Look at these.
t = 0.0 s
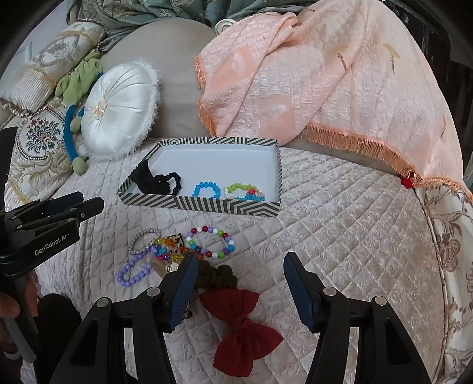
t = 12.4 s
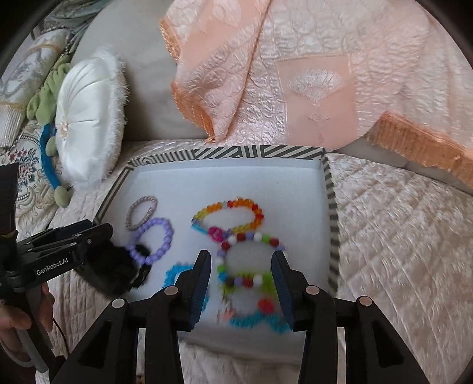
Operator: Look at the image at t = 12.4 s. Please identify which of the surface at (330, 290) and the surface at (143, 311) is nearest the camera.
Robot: surface at (143, 311)
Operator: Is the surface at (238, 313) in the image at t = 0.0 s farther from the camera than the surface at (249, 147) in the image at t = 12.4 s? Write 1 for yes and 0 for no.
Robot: 0
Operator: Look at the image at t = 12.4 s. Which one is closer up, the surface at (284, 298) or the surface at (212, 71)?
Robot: surface at (284, 298)
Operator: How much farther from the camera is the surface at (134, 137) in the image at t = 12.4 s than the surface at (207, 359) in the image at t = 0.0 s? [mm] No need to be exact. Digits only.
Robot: 292
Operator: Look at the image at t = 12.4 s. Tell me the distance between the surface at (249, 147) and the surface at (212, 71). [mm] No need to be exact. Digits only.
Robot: 130
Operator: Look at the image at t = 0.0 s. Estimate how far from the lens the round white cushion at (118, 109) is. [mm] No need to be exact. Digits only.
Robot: 410
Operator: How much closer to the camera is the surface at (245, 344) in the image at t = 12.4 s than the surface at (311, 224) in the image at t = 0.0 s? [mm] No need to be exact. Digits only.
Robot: 164
